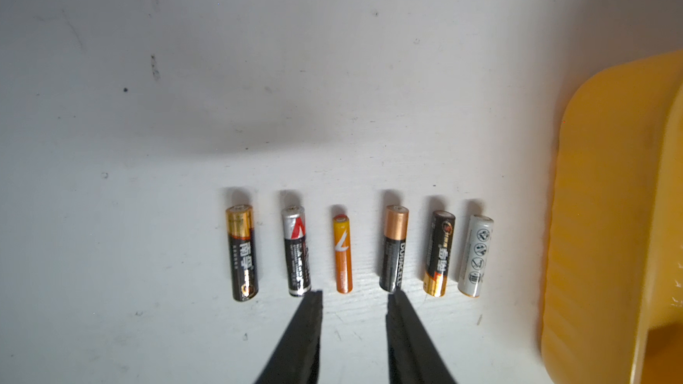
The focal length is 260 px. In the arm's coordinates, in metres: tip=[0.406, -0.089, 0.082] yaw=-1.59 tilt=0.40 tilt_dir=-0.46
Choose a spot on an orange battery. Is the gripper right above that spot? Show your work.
Orange battery: at (341, 222)
Where the gripper would land: (339, 234)
Gap right in the image ≈ 0.001 m
Gap up in the image ≈ 0.007 m
Image right, in the arm's axes = (cos(yaw), sin(yaw)) = (cos(-1.59), sin(-1.59)) = (-0.019, -1.000)
Image up, in the arm's axes = (-sin(yaw), cos(yaw)) = (1.000, -0.019)
Move = gap right · image right + gap up · image up = 0.001 · (-0.019, -1.000) + 0.007 · (1.000, -0.019) = (0.007, -0.001) m
New position = tip + move = (0.406, -0.089) + (0.007, -0.001) = (0.413, -0.090) m
Distance to move = √(0.007² + (-0.001)²) = 0.007 m
Lined up (within 0.02 m)? 0.007 < 0.02, so yes
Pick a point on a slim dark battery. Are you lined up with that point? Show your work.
Slim dark battery: at (240, 223)
Where the gripper would land: (339, 234)
Gap right in the image ≈ -0.054 m
Gap up in the image ≈ 0.011 m
Image right, in the arm's axes = (cos(yaw), sin(yaw)) = (cos(-1.59), sin(-1.59)) = (-0.019, -1.000)
Image up, in the arm's axes = (-sin(yaw), cos(yaw)) = (1.000, -0.019)
Move = gap right · image right + gap up · image up = -0.054 · (-0.019, -1.000) + 0.011 · (1.000, -0.019) = (0.012, 0.054) m
New position = tip + move = (0.406, -0.089) + (0.012, 0.054) = (0.418, -0.035) m
Distance to move = √(0.012² + 0.054²) = 0.055 m
Lined up (within 0.02 m)? 0.055 ≥ 0.02, so no
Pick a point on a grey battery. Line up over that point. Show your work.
Grey battery: at (480, 223)
Where the gripper would land: (339, 234)
Gap right in the image ≈ 0.088 m
Gap up in the image ≈ 0.002 m
Image right, in the arm's axes = (cos(yaw), sin(yaw)) = (cos(-1.59), sin(-1.59)) = (-0.019, -1.000)
Image up, in the arm's axes = (-sin(yaw), cos(yaw)) = (1.000, -0.019)
Move = gap right · image right + gap up · image up = 0.088 · (-0.019, -1.000) + 0.002 · (1.000, -0.019) = (0.000, -0.088) m
New position = tip + move = (0.406, -0.089) + (0.000, -0.088) = (0.406, -0.177) m
Distance to move = √(0.000² + (-0.088)²) = 0.088 m
Lined up to begin with (within 0.02 m)? 0.088 ≥ 0.02, so no
